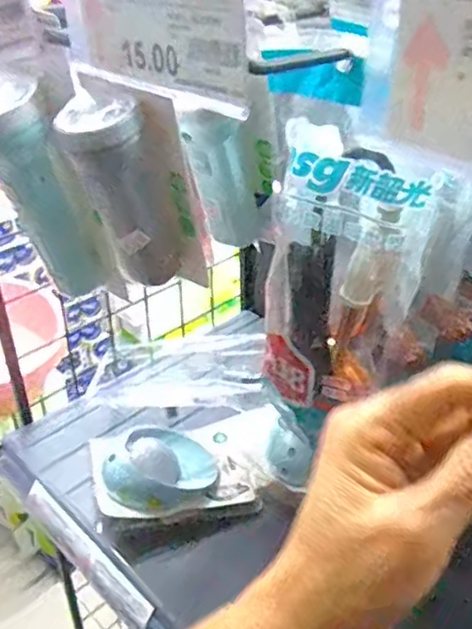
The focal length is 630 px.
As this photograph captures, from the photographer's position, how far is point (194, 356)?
2.426 feet

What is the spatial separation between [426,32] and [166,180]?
25.3 cm

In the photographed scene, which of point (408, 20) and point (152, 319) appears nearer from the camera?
point (408, 20)

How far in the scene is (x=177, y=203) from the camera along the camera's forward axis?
0.393 meters

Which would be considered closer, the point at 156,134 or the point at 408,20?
the point at 408,20

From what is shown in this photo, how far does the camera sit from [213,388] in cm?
70.3

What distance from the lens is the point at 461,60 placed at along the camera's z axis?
139mm

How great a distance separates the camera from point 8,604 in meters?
2.248

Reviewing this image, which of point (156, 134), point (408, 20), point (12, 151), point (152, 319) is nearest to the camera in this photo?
point (408, 20)

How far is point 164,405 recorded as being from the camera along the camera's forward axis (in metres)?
0.687

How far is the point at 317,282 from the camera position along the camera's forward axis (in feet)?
1.188

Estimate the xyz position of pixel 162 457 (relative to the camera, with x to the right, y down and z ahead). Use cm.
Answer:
(-6.5, 12.7, 57.1)

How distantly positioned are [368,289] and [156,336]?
1.514 ft

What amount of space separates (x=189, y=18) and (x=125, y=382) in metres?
0.554

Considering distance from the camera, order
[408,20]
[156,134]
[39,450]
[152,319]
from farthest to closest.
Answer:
[152,319] > [39,450] > [156,134] > [408,20]

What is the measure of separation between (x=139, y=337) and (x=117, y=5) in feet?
1.762

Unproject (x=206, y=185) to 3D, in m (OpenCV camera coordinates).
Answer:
(-0.020, -0.087, 0.424)

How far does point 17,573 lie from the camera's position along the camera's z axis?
226.7 centimetres

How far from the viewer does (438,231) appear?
353mm

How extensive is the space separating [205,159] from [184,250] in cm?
6.1

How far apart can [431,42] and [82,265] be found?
45.5 cm

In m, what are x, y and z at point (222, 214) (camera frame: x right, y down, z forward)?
(-0.010, -0.071, 0.446)

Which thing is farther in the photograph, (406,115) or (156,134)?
(156,134)
